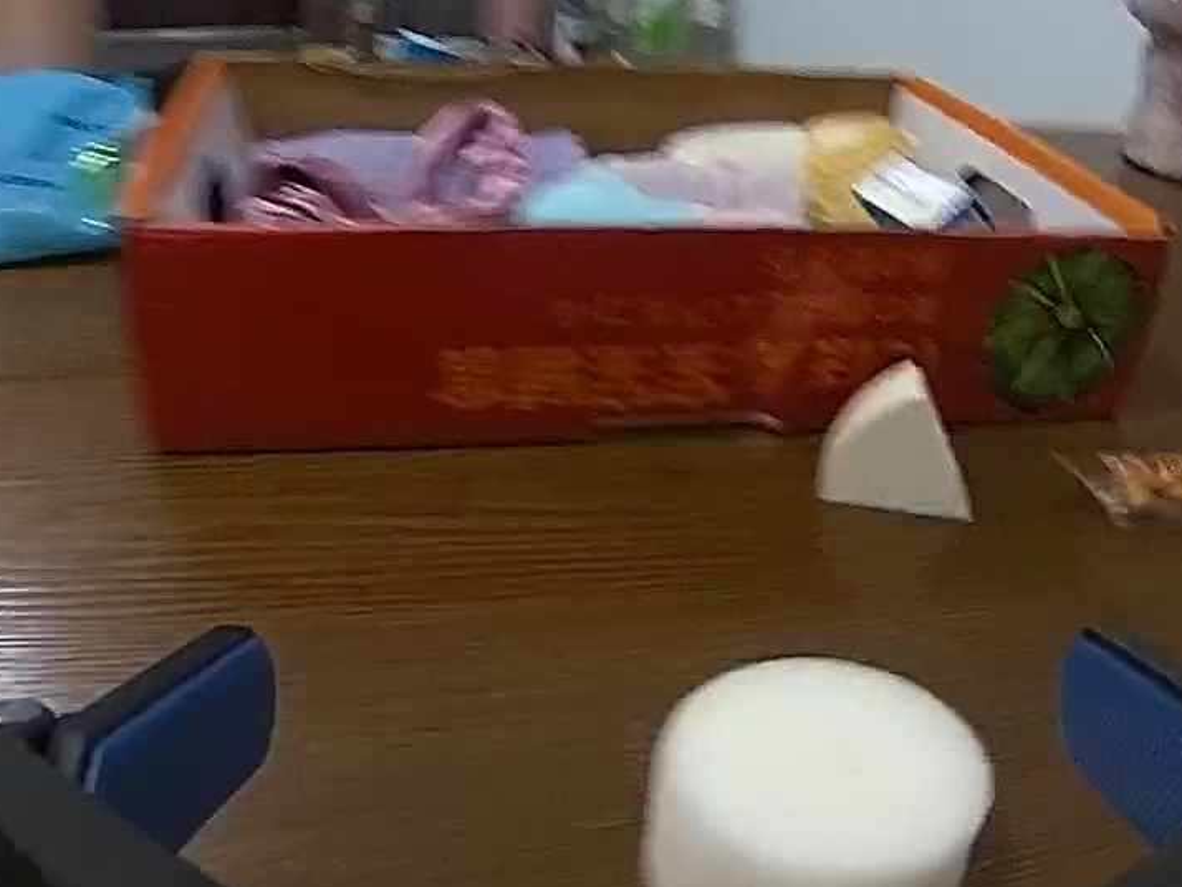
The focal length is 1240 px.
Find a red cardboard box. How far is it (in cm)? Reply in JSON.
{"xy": [613, 340], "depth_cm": 35.6}
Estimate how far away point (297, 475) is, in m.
0.34
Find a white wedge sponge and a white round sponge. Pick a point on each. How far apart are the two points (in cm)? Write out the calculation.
White wedge sponge: at (894, 450), depth ≈ 34.6 cm
White round sponge: at (820, 815), depth ≈ 19.7 cm
Offset across the image ≈ 6.1 cm
Depth offset = 34.6 - 19.7 = 14.9 cm
Straight-line distance = √(offset across the image² + depth offset²) = √(6.1² + 14.9²) = 16.1 cm
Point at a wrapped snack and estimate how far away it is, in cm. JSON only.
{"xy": [1167, 484], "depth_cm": 35.8}
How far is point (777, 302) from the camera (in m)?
0.36
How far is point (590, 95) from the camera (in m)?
0.55
